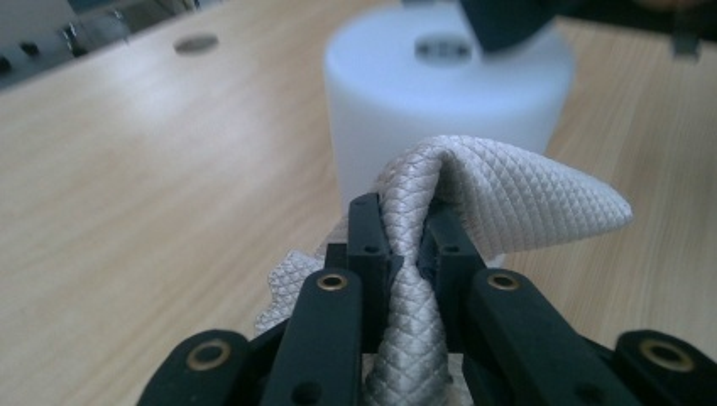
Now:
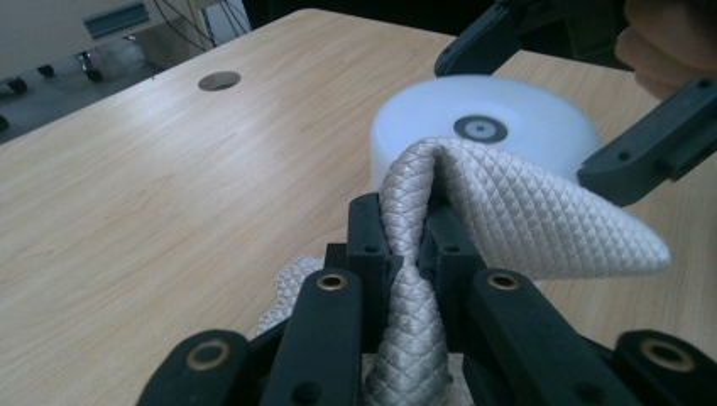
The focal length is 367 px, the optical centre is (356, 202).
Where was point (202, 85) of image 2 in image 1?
[176, 46]
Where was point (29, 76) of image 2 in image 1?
[13, 55]
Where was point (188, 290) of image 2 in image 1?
[156, 250]
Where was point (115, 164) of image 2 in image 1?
[85, 129]
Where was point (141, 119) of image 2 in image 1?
[113, 83]
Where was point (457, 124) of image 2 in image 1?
[418, 45]
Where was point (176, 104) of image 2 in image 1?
[151, 68]
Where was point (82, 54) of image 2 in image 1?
[66, 31]
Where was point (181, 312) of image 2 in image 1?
[148, 271]
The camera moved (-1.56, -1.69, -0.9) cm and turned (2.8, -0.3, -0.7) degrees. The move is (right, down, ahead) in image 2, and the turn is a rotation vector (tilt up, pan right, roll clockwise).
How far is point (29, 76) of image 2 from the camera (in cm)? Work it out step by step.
In image 1: (13, 55)
Lens distortion: small
Corrected for the turn = (13, 55) rotated by (-2.8, 0.3, 0.7) degrees = (24, 72)
Parallax in x = 24 - 29 = -5 px, too small to triangulate
Depth by eye ≈ 180.8 cm
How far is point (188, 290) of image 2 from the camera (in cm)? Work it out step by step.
In image 1: (156, 250)
Lens distortion: small
Corrected for the turn = (156, 250) rotated by (-2.8, 0.3, 0.7) degrees = (156, 266)
Parallax in x = 156 - 188 = -32 px
Pixels from centre = 156 - 356 = -200 px
Depth = (focal length * move right - pixels from centre * move ahead) / parallax = (367 * (-1.56) - (-200) * (-0.9)) / (-32) = (-572.52 - 180) / (-32) = -752.52 / (-32) = 23.5 cm
